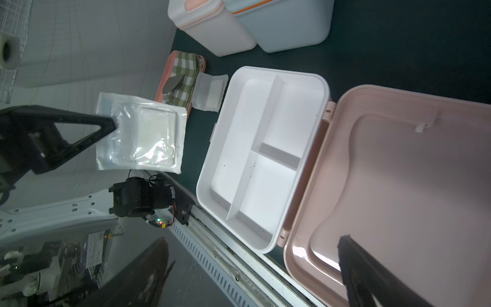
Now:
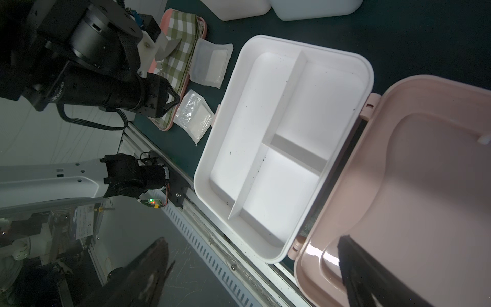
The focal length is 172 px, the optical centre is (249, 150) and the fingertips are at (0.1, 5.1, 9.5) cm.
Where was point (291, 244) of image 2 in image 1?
[279, 233]
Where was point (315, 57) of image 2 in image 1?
[287, 79]
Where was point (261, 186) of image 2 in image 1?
[254, 189]
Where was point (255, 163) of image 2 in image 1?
[246, 168]
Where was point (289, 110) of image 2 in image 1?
[272, 122]
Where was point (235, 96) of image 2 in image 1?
[228, 116]
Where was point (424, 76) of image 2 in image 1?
[366, 85]
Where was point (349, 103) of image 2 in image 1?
[313, 111]
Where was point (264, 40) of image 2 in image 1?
[248, 70]
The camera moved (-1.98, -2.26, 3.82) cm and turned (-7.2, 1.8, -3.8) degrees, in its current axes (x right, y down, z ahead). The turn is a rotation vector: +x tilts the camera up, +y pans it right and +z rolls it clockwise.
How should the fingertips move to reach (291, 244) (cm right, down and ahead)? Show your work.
Same point in image 1: (279, 233)
Lens distortion: small
Without the rotation = (279, 233) rotated by (7.2, -1.8, 3.8) degrees = (268, 209)
Parallax in y = 209 - 244 = -35 px
Pixels from centre = 209 - 150 = 59 px
Depth = (focal length · move down - pixels from centre · move ahead) / parallax = (172 · (-2.26) - 59 · 3.82) / (-35) = (-388.72 - 225.38) / (-35) = -614.1 / (-35) = 17.5 cm
Right of the camera ≈ 4.3 cm
Down from the camera ≈ 8.9 cm
Offset = (right, down, depth) - fingertips = (4.3, 8.9, 17.5) - (0.1, 5.1, 9.5) = (4.2, 3.8, 8.0) cm
Would closing now pinch that exact spot? no
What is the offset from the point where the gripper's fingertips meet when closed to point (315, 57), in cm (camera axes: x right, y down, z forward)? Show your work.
Same point in image 1: (287, 79)
Lens distortion: small
Without the rotation = (287, 79) rotated by (7.2, -1.8, 3.8) degrees = (289, 56)
Parallax in x = 289 - 315 = -26 px
Pixels from centre = 289 - 249 = 40 px
Depth = (focal length · move right - pixels from centre · move ahead) / parallax = (172 · (-1.98) - 40 · 3.82) / (-26) = (-340.56 - 152.8) / (-26) = -493.36 / (-26) = 19.0 cm
Right of the camera ≈ 7.3 cm
Down from the camera ≈ -9.6 cm
Offset = (right, down, depth) - fingertips = (7.3, -9.6, 19.0) - (0.1, 5.1, 9.5) = (7.2, -14.7, 9.5) cm
Would closing now pinch that exact spot? no
